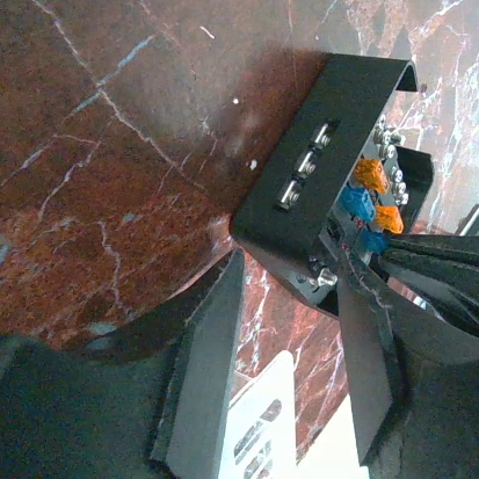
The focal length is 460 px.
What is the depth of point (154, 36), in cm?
11.1
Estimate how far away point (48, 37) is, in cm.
9.0
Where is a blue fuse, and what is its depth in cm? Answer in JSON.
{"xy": [356, 201], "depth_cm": 16.3}
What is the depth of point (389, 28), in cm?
21.4
